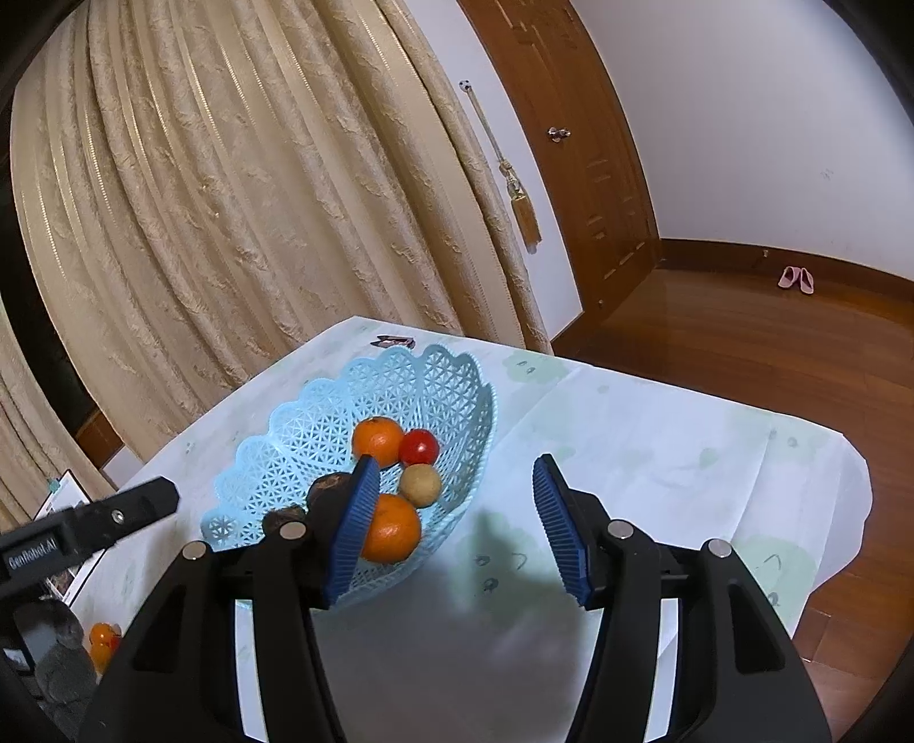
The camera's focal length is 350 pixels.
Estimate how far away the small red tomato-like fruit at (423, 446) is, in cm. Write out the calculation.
Physical size ≈ 2.6 cm
Edge pixels: (399, 448), (438, 445)
Apparent size = √((438 - 399)² + (448 - 445)²) = 39 px
Distance = focal length · physical size / apparent size = 350 · 2.6 / 39 = 23.3 cm
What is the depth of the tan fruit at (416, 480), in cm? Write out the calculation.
Physical size ≈ 2.6 cm
Edge pixels: (403, 470), (437, 497)
Apparent size = √((437 - 403)² + (497 - 470)²) = 43 px
Distance = focal length · physical size / apparent size = 350 · 2.6 / 43 = 21.2 cm
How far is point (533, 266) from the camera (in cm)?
130.8
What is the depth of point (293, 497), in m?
0.241
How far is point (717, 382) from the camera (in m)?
1.092
